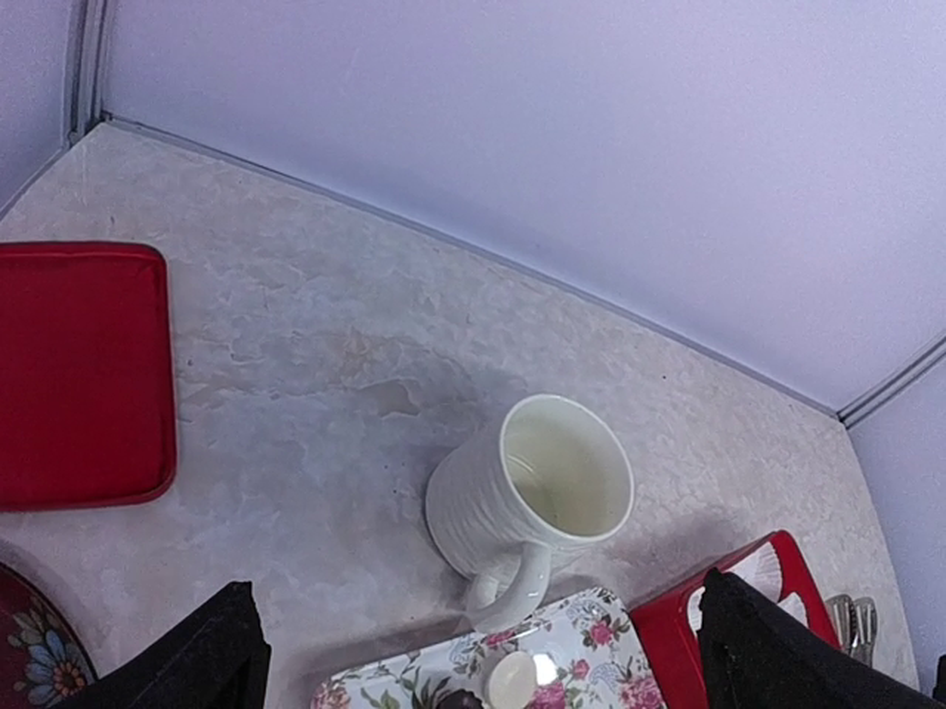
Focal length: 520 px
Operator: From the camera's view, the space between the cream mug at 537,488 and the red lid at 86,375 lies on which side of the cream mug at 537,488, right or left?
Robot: left
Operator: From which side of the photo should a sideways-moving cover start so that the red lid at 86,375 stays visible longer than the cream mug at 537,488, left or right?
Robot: right
